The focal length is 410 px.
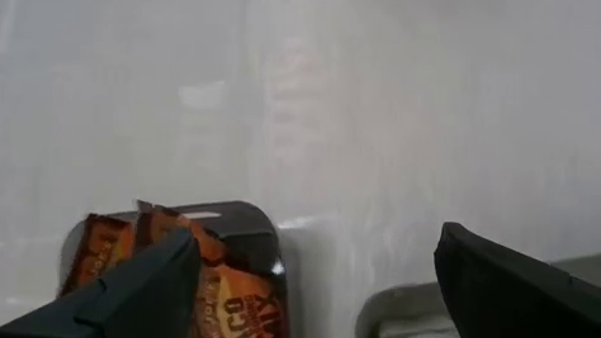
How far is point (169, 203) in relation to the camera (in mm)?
333

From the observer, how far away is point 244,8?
36.2 centimetres

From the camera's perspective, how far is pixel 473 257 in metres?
0.088

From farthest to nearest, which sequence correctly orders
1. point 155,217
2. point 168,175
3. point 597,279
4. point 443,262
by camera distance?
point 168,175 → point 597,279 → point 155,217 → point 443,262

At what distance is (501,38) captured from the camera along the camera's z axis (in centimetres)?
31.0

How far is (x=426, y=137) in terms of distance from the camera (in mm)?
304

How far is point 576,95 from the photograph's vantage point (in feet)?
0.954

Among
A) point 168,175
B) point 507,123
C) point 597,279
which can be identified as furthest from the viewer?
point 168,175

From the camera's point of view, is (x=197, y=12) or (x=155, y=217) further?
(x=197, y=12)

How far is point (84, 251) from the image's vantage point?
0.676 feet

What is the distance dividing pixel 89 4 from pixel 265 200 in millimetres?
277

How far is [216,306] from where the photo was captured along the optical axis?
207 mm

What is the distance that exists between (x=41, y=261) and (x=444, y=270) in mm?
362

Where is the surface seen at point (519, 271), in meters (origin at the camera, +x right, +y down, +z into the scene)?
(0.040, 0.019, 0.077)

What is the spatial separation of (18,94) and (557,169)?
47.3cm

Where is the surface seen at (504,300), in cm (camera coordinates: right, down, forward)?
(3.9, 2.5, 7.9)

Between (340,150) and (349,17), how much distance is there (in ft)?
0.371

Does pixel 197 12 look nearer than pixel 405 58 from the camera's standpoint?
No

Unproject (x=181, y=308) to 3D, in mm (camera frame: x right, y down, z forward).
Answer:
(-26, 31, 88)

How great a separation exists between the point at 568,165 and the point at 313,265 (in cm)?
18.5

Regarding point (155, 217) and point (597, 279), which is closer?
point (155, 217)

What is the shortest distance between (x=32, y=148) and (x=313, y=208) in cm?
27.6

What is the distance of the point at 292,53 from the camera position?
342 mm
